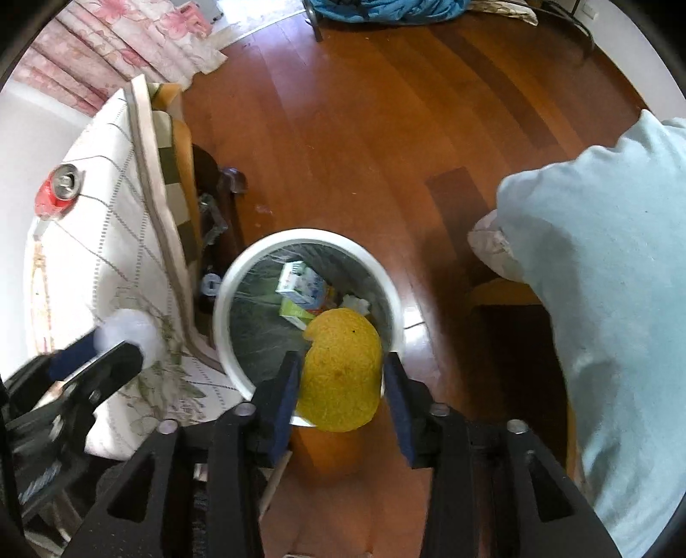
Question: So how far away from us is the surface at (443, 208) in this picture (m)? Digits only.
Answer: 0.544

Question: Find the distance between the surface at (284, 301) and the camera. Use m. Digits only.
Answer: 0.461

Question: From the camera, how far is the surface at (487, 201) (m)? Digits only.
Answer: 0.523

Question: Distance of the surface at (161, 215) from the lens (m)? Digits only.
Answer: 0.299

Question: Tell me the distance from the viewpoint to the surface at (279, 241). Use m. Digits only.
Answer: 0.318

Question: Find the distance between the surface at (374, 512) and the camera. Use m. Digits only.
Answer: 0.542

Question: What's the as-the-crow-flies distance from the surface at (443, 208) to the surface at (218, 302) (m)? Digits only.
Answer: 0.493

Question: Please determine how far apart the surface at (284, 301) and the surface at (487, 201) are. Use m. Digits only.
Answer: 0.501

